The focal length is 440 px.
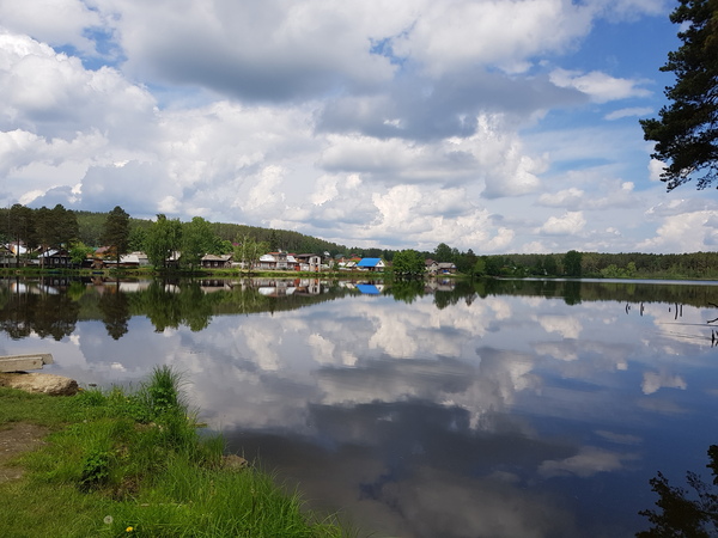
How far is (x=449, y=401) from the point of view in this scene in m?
16.7

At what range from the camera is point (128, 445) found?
368 inches

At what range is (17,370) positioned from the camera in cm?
1492

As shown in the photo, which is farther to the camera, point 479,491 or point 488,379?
point 488,379

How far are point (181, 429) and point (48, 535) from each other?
15.1 feet

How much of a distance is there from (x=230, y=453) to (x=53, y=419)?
4173 mm

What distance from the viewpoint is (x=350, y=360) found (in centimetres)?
2284

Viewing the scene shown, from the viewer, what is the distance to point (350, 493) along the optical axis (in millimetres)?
9703

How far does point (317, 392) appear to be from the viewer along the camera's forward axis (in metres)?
17.0

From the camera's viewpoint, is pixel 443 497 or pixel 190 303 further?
pixel 190 303

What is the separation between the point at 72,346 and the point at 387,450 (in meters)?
19.8

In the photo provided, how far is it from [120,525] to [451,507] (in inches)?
255

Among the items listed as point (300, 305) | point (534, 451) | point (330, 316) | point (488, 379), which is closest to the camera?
point (534, 451)

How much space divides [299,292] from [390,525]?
64.0 metres

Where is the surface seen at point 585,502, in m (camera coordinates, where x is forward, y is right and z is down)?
(9.80, 5.08, 5.24)

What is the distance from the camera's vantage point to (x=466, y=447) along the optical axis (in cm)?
1240

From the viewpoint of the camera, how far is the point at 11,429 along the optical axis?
30.7 ft

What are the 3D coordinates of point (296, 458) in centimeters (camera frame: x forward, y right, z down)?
(1122, -161, 486)

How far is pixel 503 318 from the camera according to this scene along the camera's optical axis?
43.2 m

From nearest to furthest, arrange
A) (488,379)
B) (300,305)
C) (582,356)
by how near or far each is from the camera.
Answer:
1. (488,379)
2. (582,356)
3. (300,305)

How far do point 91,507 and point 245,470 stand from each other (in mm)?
2771

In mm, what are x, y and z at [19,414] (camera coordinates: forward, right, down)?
(10234, -7936, 3401)
